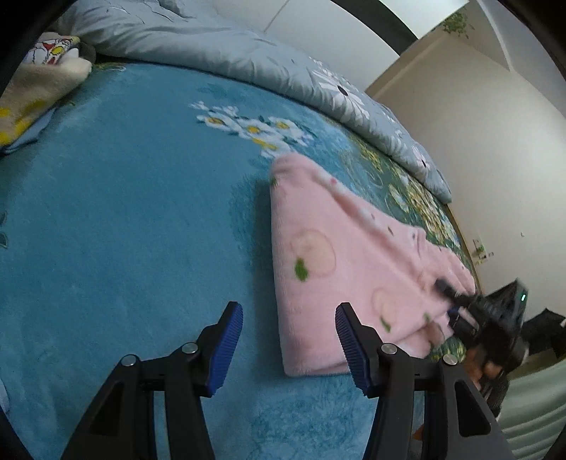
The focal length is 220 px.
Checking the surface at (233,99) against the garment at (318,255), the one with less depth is the garment at (318,255).
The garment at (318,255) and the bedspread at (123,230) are 7 inches apart.
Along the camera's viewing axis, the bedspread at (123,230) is 6 inches out.
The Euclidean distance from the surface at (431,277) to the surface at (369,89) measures 148 inches.
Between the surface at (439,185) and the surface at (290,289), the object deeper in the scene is the surface at (439,185).
